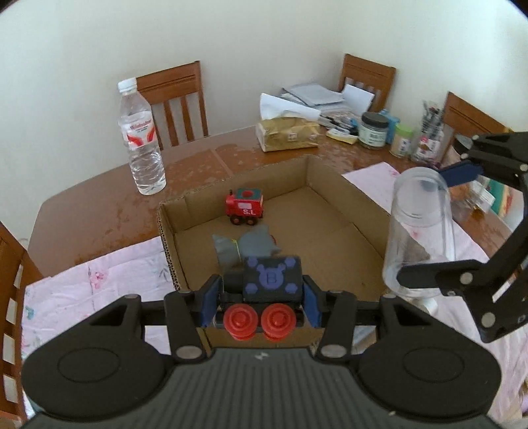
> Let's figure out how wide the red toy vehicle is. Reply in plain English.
About 2.0 inches, judging by the image.
